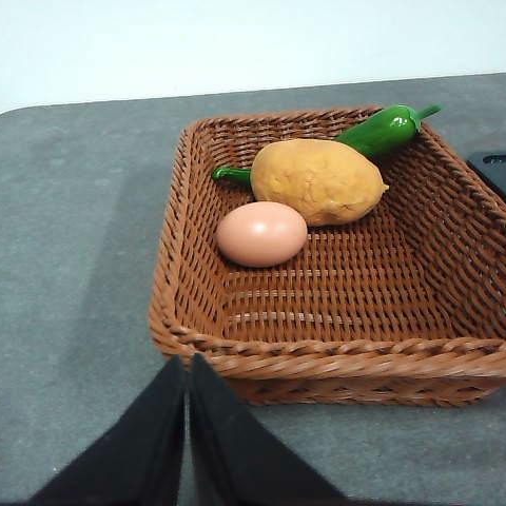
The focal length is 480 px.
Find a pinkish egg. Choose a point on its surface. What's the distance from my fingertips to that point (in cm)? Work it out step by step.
Where the fingertips would meet: at (191, 368), depth: about 12.3 cm
Pinkish egg: at (260, 232), depth: about 30.2 cm
Forward = object depth - fingertip depth = 30.2 - 12.3 = 17.9 cm
Right of the fingertips: about 4.6 cm
Down from the fingertips: about -4.3 cm
Distance = sqrt(forward^2 + right^2 + down^2) = sqrt(17.9^2 + 4.6^2 + (-4.3)^2) = 19.0 cm
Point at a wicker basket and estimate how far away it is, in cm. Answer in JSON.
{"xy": [191, 265], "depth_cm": 27.1}
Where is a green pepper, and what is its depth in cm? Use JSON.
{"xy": [377, 131], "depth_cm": 36.7}
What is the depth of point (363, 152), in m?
0.378
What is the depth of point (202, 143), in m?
0.407
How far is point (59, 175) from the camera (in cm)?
49.4
